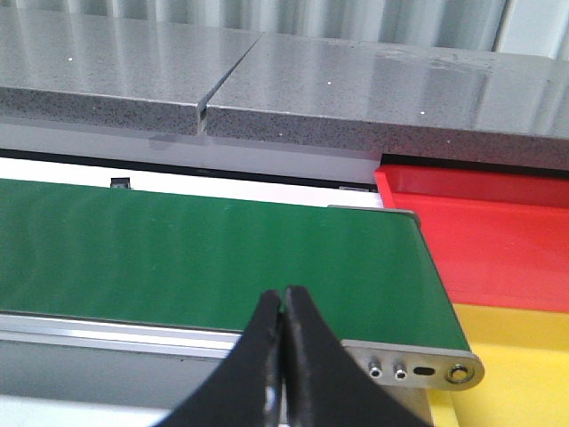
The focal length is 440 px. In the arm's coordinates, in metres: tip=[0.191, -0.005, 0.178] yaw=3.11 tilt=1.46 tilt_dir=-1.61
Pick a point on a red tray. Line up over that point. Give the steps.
Red tray: at (494, 229)
Where the gripper would land: below the picture
Error right in the picture ≈ 0.239 m
Error up in the picture ≈ 0.341 m
Picture right, in the arm's axes = (cos(yaw), sin(yaw)) = (cos(3.11), sin(3.11)) = (-1.000, 0.032)
Picture up, in the arm's axes = (-sin(yaw), cos(yaw)) = (-0.032, -1.000)
Move = error right * picture right + error up * picture up = 0.239 * (-1.000, 0.032) + 0.341 * (-0.032, -1.000) = (-0.250, -0.333) m
New position = tip + move = (0.191, -0.005) + (-0.250, -0.333) = (-0.059, -0.338) m
Distance to move = sqrt((-0.250)^2 + (-0.333)^2) = 0.416 m
Lined up before moving (within 0.02 m)? 0.416 >= 0.02, so no
